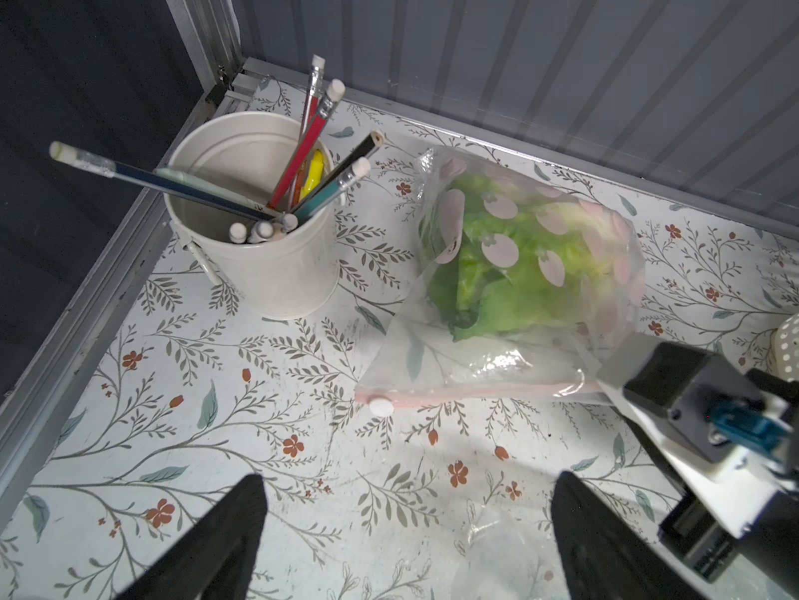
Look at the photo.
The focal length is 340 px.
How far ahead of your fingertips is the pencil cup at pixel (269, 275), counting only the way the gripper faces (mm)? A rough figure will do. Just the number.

136

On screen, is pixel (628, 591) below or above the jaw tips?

below

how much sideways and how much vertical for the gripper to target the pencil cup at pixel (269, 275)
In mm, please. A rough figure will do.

left by 88; up by 3

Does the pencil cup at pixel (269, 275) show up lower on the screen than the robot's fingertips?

no

